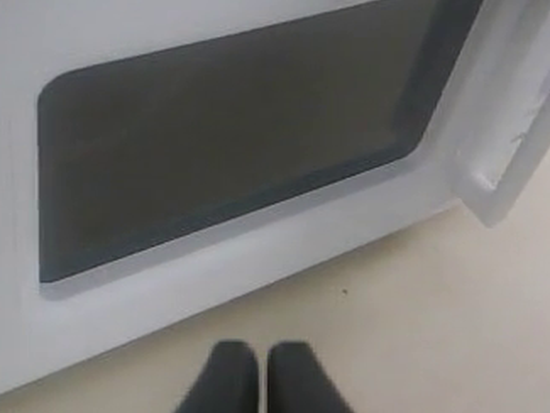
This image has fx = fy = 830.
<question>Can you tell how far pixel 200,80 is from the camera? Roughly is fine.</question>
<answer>~33 centimeters.</answer>
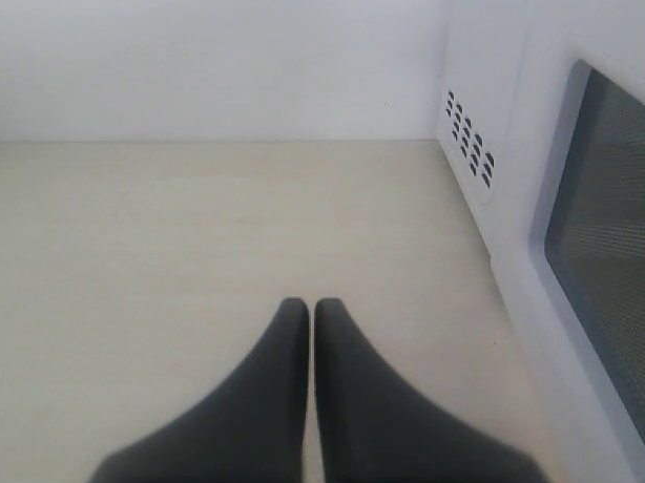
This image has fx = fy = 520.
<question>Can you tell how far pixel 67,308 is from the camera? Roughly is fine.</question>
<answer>~41 centimeters.</answer>
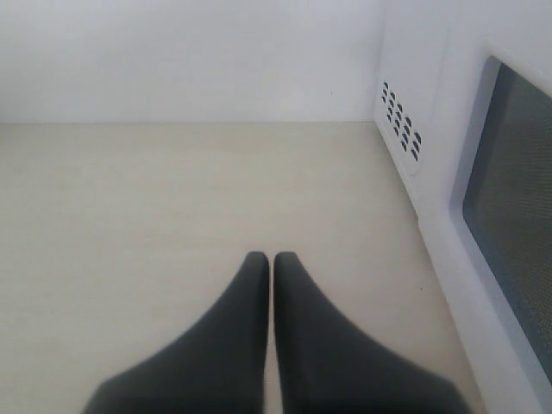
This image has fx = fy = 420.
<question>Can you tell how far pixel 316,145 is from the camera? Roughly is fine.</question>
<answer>~61 centimeters.</answer>
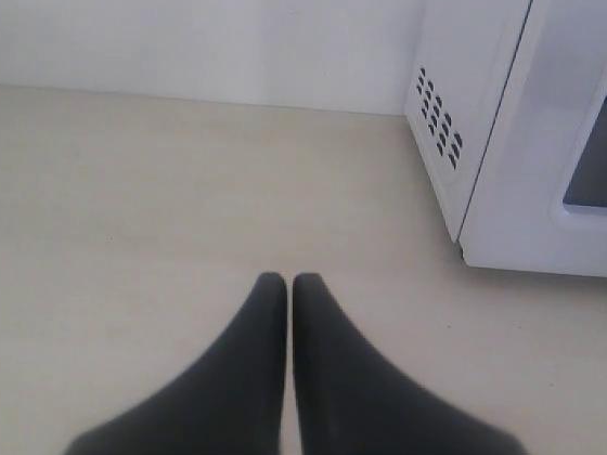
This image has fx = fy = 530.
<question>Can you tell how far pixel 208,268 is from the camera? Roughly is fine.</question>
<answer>~41 centimeters.</answer>
